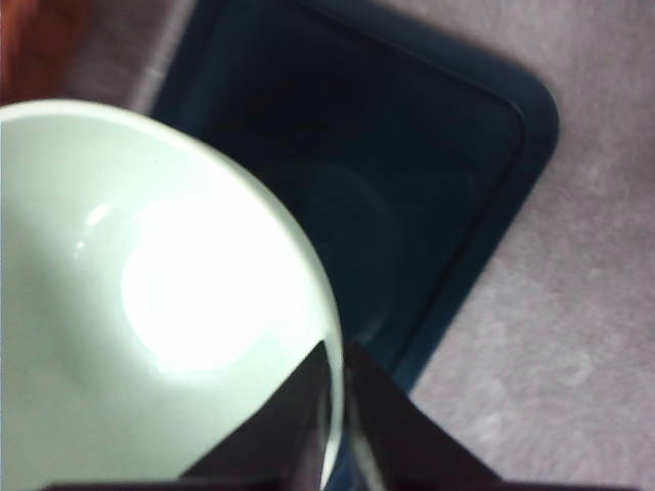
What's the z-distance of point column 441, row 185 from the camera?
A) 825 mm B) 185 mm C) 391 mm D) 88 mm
B
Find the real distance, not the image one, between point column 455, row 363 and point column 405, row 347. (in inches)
0.9 in.
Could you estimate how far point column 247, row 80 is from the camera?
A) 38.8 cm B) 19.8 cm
B
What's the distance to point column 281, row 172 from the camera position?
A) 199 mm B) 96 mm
A
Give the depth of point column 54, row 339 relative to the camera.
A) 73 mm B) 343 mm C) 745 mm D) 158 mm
D
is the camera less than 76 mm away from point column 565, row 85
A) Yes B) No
B
